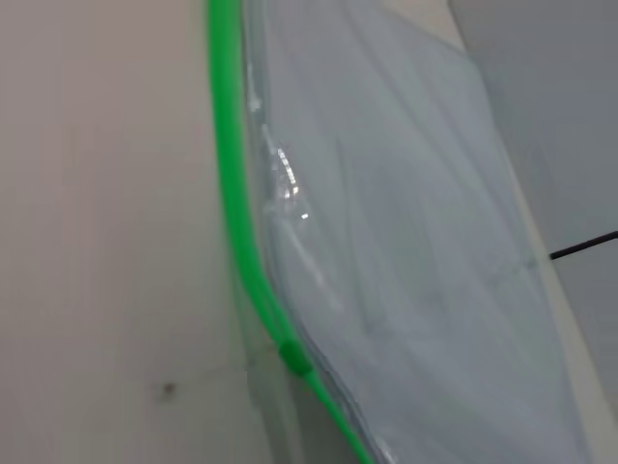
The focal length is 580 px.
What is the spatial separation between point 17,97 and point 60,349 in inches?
3.15

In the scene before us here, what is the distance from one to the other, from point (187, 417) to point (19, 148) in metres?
0.097

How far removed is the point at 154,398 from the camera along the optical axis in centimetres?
18.0

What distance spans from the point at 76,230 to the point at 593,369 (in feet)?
1.077

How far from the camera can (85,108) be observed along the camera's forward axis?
0.198 m

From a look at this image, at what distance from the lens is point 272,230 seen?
0.770 ft

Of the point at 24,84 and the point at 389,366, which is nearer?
the point at 24,84

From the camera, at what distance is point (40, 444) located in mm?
156

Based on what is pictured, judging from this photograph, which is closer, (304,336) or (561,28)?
(304,336)

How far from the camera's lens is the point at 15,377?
157mm

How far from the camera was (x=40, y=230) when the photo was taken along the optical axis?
175mm

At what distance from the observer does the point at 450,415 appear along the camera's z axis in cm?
26.7

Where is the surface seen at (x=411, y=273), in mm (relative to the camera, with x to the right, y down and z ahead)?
(47, 19, 285)

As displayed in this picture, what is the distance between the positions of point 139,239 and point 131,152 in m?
0.032

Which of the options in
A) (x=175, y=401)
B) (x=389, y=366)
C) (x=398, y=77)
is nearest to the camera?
(x=175, y=401)

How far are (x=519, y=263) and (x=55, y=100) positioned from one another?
276 mm

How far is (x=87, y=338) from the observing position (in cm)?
17.3

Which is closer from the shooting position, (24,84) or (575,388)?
(24,84)

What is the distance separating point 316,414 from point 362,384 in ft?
0.092

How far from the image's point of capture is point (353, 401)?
23.1 cm

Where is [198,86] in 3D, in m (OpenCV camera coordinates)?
(-0.047, -0.059, 0.236)

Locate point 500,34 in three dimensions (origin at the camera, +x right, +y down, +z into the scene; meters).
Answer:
(0.129, -0.138, 0.411)

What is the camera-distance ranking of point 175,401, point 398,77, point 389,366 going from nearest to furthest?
point 175,401 → point 389,366 → point 398,77
